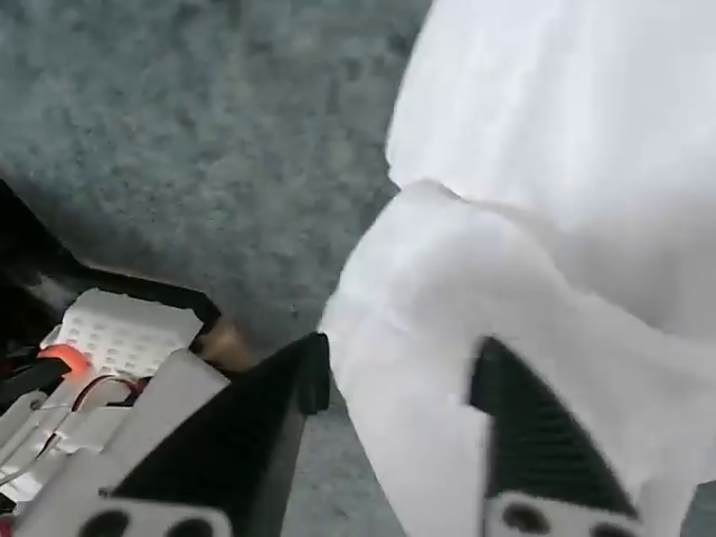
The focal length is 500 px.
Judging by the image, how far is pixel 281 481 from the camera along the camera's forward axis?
99mm

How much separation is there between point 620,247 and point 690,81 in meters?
0.050

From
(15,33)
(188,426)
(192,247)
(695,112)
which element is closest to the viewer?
(188,426)

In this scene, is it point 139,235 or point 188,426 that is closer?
point 188,426

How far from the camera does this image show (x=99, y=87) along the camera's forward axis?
0.541 feet

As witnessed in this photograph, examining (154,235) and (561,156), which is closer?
(561,156)

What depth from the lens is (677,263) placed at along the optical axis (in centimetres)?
15.3

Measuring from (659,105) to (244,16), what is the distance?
4.40 inches

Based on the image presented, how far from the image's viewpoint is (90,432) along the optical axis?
21.0 cm

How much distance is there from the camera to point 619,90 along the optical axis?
128mm

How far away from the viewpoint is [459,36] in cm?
12.9

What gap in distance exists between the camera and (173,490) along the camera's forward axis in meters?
0.079

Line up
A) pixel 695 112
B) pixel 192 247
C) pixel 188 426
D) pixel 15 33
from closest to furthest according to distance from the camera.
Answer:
pixel 188 426, pixel 695 112, pixel 15 33, pixel 192 247

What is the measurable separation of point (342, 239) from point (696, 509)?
199 mm

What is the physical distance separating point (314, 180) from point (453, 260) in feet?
0.173

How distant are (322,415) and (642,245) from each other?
0.527 ft

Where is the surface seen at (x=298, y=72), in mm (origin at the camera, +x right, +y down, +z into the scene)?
(-20, -57, 145)

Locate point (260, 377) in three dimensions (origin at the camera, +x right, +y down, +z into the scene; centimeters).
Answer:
(-2.4, 2.4, 11.1)

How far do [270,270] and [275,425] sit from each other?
10.5cm

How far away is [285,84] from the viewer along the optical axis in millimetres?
148

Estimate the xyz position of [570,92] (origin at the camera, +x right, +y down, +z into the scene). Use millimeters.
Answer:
(52, -46, 131)

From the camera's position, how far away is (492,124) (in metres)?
0.141
